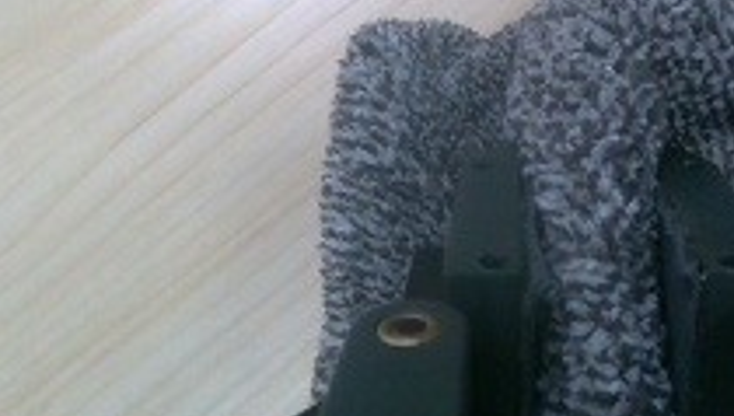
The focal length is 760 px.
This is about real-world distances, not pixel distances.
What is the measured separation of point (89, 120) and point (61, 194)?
0.021 metres

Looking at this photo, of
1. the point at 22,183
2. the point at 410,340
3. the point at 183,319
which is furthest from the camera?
the point at 22,183

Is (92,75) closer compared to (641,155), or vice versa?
(641,155)

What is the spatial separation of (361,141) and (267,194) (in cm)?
7.1

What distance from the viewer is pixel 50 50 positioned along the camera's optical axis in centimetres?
22.2

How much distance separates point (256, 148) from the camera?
195 mm

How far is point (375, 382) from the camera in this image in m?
0.064

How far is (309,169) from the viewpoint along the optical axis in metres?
0.189

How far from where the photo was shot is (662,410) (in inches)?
2.94

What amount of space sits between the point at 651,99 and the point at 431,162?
0.038 metres

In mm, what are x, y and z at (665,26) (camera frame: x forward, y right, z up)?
(86, 36, 22)

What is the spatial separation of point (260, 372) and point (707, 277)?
0.392ft

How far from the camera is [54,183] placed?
0.203 m

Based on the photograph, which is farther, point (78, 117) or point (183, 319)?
point (78, 117)

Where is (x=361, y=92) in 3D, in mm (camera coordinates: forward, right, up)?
(128, 0, 19)

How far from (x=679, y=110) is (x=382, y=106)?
1.99 inches

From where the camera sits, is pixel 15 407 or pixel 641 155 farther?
pixel 15 407

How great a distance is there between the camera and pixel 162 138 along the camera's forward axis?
20.2 centimetres

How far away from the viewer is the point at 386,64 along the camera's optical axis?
0.132 metres

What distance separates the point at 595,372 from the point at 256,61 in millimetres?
151

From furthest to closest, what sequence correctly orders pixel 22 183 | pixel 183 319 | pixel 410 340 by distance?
pixel 22 183 > pixel 183 319 > pixel 410 340

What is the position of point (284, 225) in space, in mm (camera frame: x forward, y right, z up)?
(184, -18, -4)

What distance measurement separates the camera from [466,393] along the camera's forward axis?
62 mm
